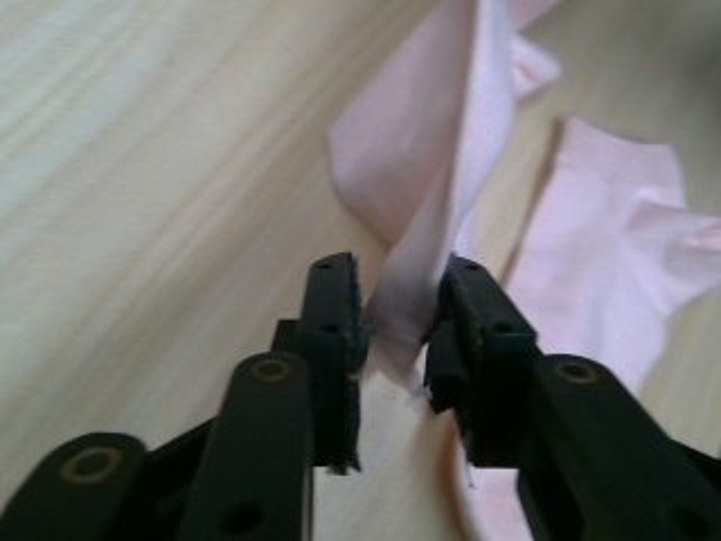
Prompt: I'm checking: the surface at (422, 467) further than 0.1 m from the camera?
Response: yes

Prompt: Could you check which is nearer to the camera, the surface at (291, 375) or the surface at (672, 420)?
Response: surface at (291, 375)

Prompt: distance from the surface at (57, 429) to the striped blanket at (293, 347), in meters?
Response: not visible

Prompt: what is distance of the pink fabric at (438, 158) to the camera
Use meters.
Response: 0.114

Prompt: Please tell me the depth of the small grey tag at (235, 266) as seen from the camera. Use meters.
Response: not in this picture

